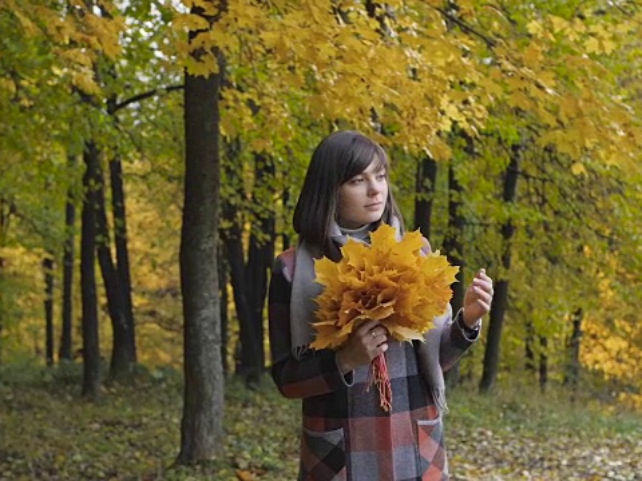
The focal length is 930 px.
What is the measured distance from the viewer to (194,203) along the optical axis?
811 centimetres

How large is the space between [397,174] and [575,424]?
470 cm

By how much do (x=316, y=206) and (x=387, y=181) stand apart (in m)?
0.25

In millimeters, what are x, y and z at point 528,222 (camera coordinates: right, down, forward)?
(3287, -285, 14793)

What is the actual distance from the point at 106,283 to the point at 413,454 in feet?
47.2

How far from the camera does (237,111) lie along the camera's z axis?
9112mm

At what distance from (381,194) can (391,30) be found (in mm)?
4189

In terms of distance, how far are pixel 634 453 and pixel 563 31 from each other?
468cm

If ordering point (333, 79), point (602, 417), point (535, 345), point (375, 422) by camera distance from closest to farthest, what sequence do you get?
point (375, 422)
point (333, 79)
point (602, 417)
point (535, 345)

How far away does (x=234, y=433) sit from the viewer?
441 inches

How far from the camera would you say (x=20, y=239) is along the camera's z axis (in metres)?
21.9

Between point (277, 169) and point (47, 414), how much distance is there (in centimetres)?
530

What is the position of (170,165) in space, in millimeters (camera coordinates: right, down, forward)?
(-2518, -1264, 15553)

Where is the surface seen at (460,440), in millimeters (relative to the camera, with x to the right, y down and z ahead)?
(1637, 2343, 10952)

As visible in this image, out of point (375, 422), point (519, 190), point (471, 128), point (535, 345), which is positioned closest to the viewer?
point (375, 422)

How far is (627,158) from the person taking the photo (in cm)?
631

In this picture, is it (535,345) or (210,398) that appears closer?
(210,398)

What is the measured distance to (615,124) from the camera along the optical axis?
237 inches

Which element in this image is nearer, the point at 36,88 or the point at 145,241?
the point at 36,88

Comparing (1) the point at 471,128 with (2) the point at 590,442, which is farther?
(2) the point at 590,442

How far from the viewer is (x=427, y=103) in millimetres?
6866

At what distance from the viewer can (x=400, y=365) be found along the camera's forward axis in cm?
286

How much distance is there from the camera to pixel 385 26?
7.11 meters
